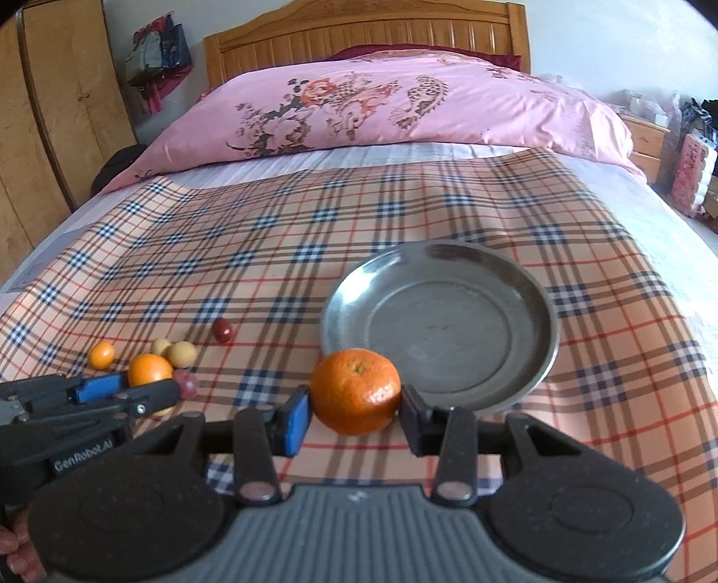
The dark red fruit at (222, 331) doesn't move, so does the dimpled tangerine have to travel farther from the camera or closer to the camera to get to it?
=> Farther
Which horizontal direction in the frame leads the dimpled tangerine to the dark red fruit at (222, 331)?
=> Left
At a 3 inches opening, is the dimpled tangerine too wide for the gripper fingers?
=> No
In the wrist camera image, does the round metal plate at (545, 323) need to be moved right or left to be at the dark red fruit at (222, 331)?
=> Left
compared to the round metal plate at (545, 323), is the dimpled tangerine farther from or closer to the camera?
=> Closer
